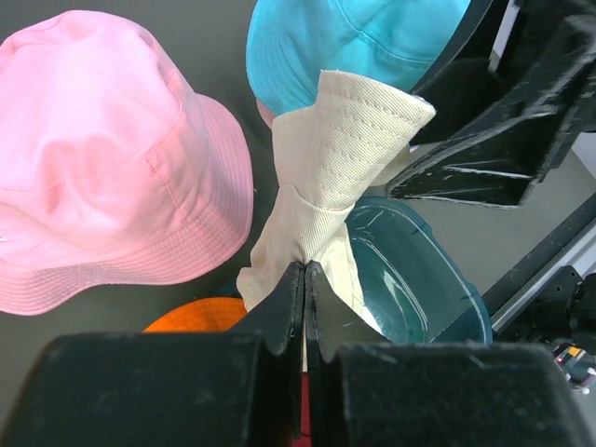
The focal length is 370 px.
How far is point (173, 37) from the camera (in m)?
0.514
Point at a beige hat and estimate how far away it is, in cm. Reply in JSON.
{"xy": [346, 158], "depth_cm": 12.9}
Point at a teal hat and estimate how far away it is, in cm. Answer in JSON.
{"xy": [354, 38], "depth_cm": 30.0}
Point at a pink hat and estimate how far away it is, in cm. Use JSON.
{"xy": [103, 158], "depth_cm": 22.1}
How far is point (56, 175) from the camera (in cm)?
21.6
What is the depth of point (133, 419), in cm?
3.0
